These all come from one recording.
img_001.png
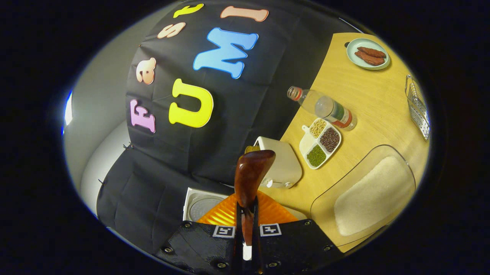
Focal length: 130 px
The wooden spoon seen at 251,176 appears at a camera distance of 90 mm.
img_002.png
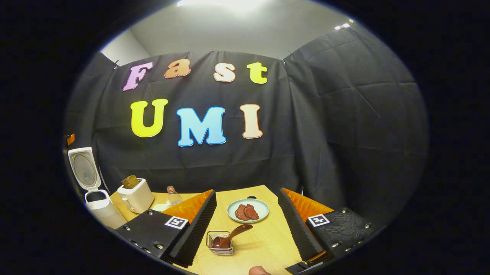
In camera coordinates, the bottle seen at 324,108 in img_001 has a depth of 223 mm.
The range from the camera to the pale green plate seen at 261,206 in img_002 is 524 mm.
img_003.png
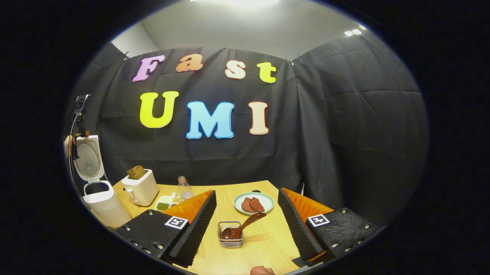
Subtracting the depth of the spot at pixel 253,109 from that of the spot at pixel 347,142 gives -333 mm.
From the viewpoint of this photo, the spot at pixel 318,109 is 855 mm away.
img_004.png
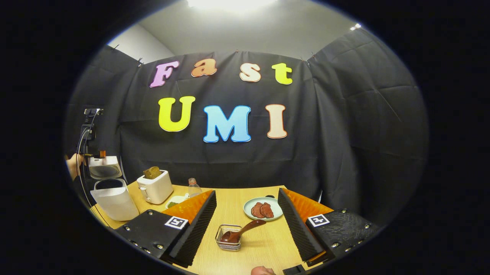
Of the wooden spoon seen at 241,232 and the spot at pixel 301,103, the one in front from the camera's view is the wooden spoon seen at 241,232.
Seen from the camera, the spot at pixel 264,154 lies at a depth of 902 mm.
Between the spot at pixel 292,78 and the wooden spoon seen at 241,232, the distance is 1240 mm.
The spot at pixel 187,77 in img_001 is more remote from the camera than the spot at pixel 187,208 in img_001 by 211 mm.
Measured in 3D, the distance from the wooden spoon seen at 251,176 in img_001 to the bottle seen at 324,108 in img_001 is 241 mm.
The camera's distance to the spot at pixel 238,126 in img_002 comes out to 907 mm.
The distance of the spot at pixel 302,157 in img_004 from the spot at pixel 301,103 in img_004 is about 513 mm.
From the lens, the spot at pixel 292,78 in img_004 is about 938 mm away.
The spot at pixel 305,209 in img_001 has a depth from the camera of 322 mm.
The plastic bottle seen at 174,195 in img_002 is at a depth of 375 mm.
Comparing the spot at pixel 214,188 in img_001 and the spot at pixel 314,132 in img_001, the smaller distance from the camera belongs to the spot at pixel 314,132 in img_001.
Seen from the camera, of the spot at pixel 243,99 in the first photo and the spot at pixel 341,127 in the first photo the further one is the spot at pixel 243,99 in the first photo.
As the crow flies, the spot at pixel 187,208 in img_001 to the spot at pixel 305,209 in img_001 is 449 mm.
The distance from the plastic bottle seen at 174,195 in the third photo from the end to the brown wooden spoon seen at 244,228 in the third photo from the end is 315 mm.
